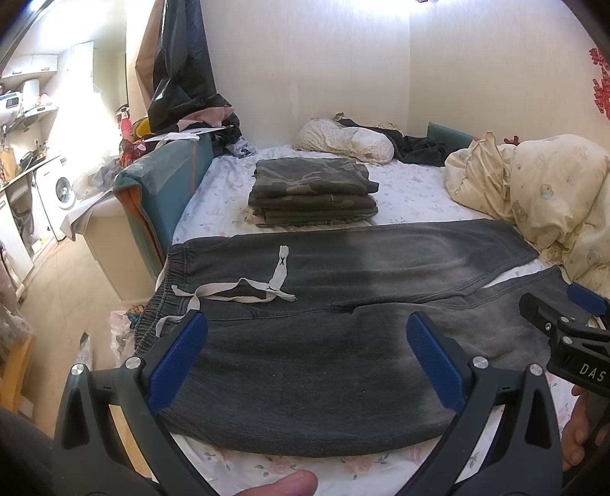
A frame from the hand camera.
**Question:** pillow visible?
**Answer:** Yes.

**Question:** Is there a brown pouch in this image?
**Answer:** No.

